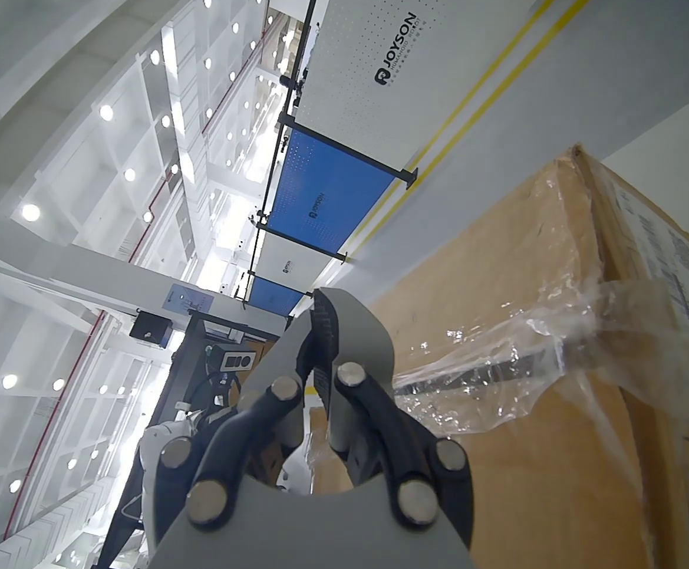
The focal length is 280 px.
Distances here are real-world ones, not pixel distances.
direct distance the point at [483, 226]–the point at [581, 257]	78 mm
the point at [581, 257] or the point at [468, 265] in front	the point at [581, 257]
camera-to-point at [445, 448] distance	67 mm
